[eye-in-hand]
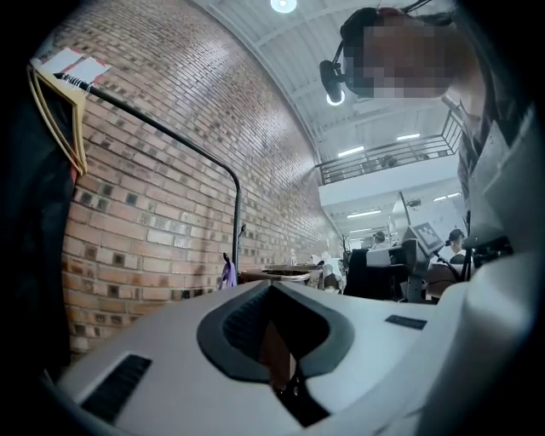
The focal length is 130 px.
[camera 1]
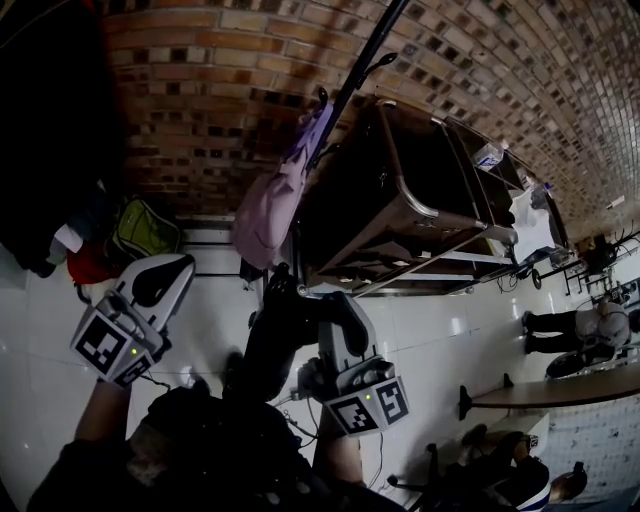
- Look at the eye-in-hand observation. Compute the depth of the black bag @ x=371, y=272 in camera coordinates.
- 7.2 inches or so.
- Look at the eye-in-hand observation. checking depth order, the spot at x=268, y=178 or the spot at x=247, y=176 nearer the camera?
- It looks like the spot at x=247, y=176 is nearer.
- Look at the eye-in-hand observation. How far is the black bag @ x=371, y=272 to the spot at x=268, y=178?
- roughly 51.4 inches
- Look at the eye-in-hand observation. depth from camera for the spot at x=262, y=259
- Maybe 40.9 inches.
